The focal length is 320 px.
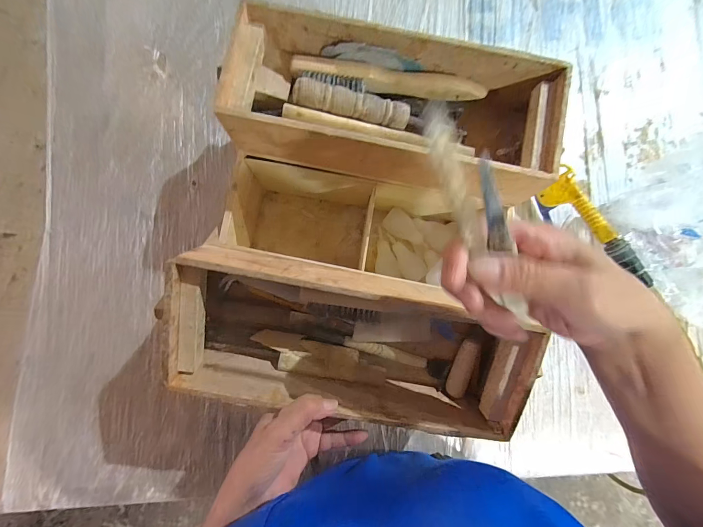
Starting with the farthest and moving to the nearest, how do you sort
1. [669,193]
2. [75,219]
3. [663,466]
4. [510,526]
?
1. [75,219]
2. [669,193]
3. [663,466]
4. [510,526]

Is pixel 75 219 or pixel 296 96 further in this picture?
pixel 75 219

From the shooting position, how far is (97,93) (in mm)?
474

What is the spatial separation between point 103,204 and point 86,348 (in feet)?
0.644

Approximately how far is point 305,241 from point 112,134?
323mm

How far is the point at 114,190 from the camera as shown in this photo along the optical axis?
45.0cm

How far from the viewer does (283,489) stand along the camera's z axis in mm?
264

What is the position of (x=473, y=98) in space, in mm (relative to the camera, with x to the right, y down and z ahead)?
(124, -169, 328)

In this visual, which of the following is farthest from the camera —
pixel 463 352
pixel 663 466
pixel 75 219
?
pixel 75 219

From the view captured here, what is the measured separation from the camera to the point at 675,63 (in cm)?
47.7

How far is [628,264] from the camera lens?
394mm

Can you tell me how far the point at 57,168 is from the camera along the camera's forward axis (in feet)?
1.506

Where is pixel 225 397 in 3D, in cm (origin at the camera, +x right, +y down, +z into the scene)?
(-10.5, 11.2, 26.6)

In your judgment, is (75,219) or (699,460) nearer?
(699,460)

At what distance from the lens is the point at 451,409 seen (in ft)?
1.050

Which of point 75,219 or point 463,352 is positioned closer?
point 463,352

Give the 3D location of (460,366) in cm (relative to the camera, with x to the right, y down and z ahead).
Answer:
(11.4, 10.7, 33.5)

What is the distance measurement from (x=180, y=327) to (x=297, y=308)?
103 millimetres

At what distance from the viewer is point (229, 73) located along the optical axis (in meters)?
0.296

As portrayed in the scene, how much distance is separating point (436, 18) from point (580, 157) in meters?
0.301

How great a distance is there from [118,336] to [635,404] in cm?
54.1

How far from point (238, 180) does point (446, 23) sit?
406 millimetres

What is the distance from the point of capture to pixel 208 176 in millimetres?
457
